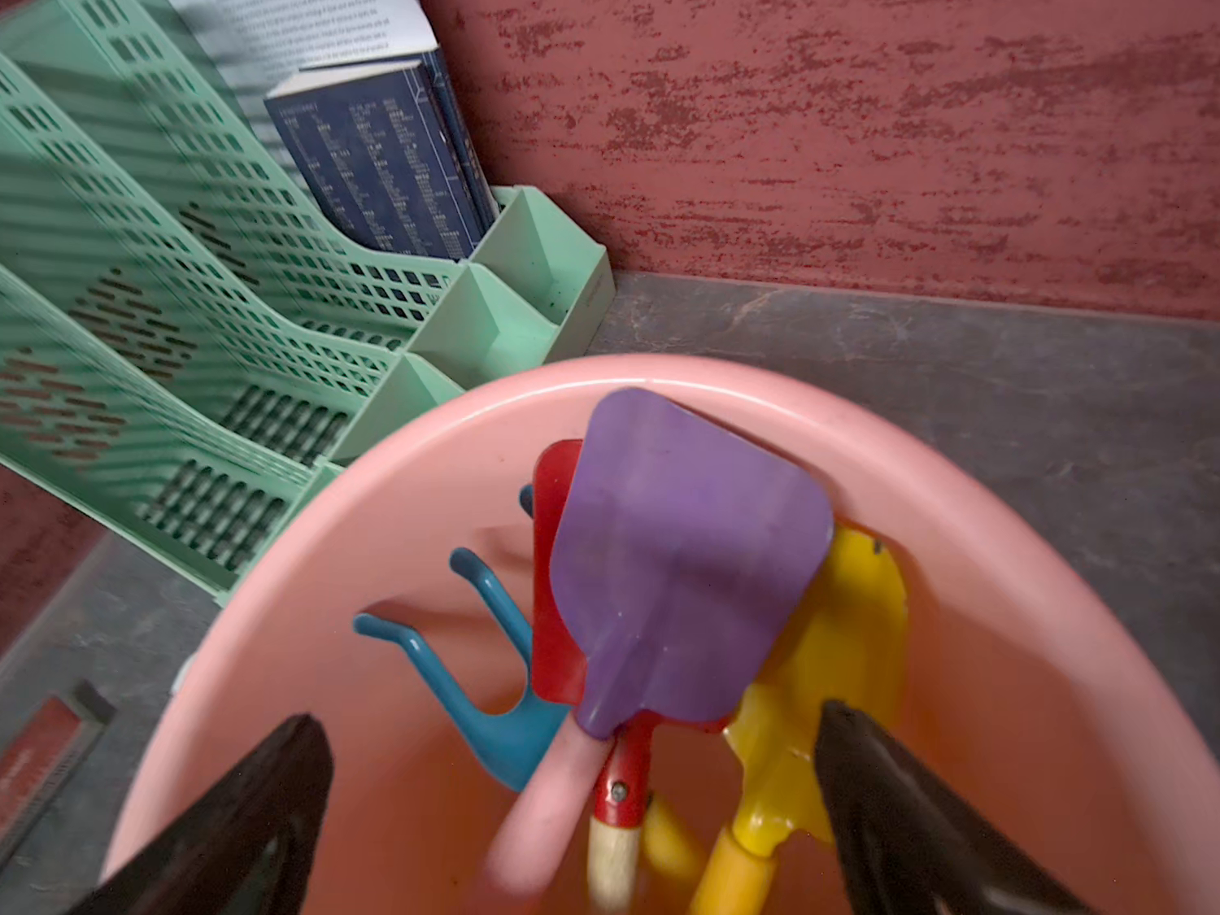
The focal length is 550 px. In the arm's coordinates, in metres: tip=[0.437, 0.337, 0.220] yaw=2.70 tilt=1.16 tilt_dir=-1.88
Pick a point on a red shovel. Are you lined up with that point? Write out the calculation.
Red shovel: pixel (551, 549)
Spot straight below the gripper: (672, 823)
Error right in the image ≈ -0.023 m
Error up in the image ≈ 0.067 m
Image right, in the arm's axes = (cos(yaw), sin(yaw)) = (cos(2.70), sin(2.70)) = (-0.904, 0.427)
Image up, in the arm's axes = (-sin(yaw), cos(yaw)) = (-0.427, -0.904)
Move = error right * image right + error up * image up = -0.023 * (-0.904, 0.427) + 0.067 * (-0.427, -0.904) = (-0.008, -0.070) m
Target = tip + move = (0.437, 0.337) + (-0.008, -0.070) = (0.429, 0.267) m
Distance to move = sqrt((-0.008)^2 + (-0.070)^2) = 0.070 m
Lined up (within 0.02 m)? 0.070 >= 0.02, so no
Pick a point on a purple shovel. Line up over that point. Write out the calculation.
Purple shovel: pixel (683, 564)
Spot straight below the gripper: (672, 823)
Error right in the image ≈ 0.020 m
Error up in the image ≈ 0.054 m
Image right, in the arm's axes = (cos(yaw), sin(yaw)) = (cos(2.70), sin(2.70)) = (-0.904, 0.427)
Image up, in the arm's axes = (-sin(yaw), cos(yaw)) = (-0.427, -0.904)
Move = error right * image right + error up * image up = 0.020 * (-0.904, 0.427) + 0.054 * (-0.427, -0.904) = (-0.041, -0.040) m
Target = tip + move = (0.437, 0.337) + (-0.041, -0.040) = (0.396, 0.297) m
Distance to move = sqrt((-0.041)^2 + (-0.040)^2) = 0.057 m
Lined up before the move (within 0.02 m)? 0.057 >= 0.02, so no
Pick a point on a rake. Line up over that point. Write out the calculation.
Rake: pixel (506, 733)
Spot straight below the gripper: (672, 823)
Error right in the image ≈ -0.054 m
Error up in the image ≈ 0.024 m
Image right, in the arm's axes = (cos(yaw), sin(yaw)) = (cos(2.70), sin(2.70)) = (-0.904, 0.427)
Image up, in the arm's axes = (-sin(yaw), cos(yaw)) = (-0.427, -0.904)
Move = error right * image right + error up * image up = -0.054 * (-0.904, 0.427) + 0.024 * (-0.427, -0.904) = (0.039, -0.045) m
Target = tip + move = (0.437, 0.337) + (0.039, -0.045) = (0.476, 0.292) m
Distance to move = sqrt(0.039^2 + (-0.045)^2) = 0.060 m
Lined up before the move (within 0.02 m)? 0.060 >= 0.02, so no
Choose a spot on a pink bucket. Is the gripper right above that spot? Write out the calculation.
Pink bucket: pixel (1021, 675)
Spot straight below the gripper: (672, 823)
Error right in the image ≈ 0.082 m
Error up in the image ≈ 0.013 m
Image right, in the arm's axes = (cos(yaw), sin(yaw)) = (cos(2.70), sin(2.70)) = (-0.904, 0.427)
Image up, in the arm's axes = (-sin(yaw), cos(yaw)) = (-0.427, -0.904)
Move = error right * image right + error up * image up = 0.082 * (-0.904, 0.427) + 0.013 * (-0.427, -0.904) = (-0.080, 0.023) m
Target = tip + move = (0.437, 0.337) + (-0.080, 0.023) = (0.357, 0.360) m
Distance to move = sqrt((-0.080)^2 + 0.023^2) = 0.083 m
Lined up (within 0.02 m)? 0.083 >= 0.02, so no
